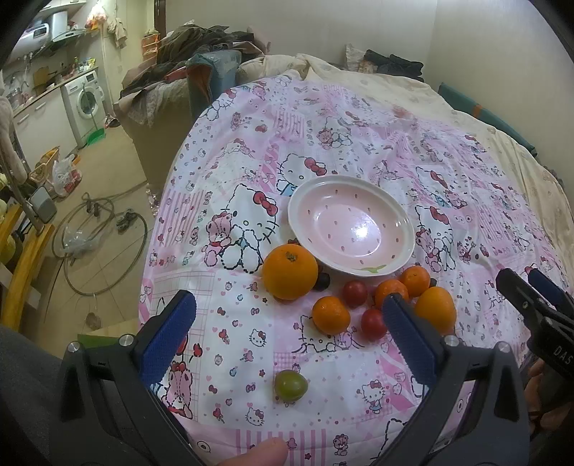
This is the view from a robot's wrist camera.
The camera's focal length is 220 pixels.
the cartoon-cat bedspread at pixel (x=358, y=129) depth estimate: 0.55m
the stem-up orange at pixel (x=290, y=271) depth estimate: 0.22m
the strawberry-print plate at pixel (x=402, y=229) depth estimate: 0.32m
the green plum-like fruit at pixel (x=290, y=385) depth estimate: 0.16m
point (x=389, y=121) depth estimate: 0.56m
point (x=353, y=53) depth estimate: 1.18m
